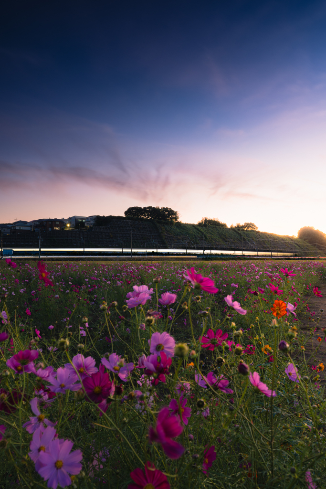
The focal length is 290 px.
1. What is the distance between the camera and the magenta cosmos flower at (167, 433) in metres? Roughly is fine. Leave out the unit.
0.42
2. hey which is further back, the light purple flower at (40, 444) or the spot at pixel (53, 325)
spot at pixel (53, 325)
3. how far away is the magenta cosmos flower at (167, 433) from the light purple flower at (40, 444)
(Unit: metres) Roughly is fine. Leave out the unit.
0.19
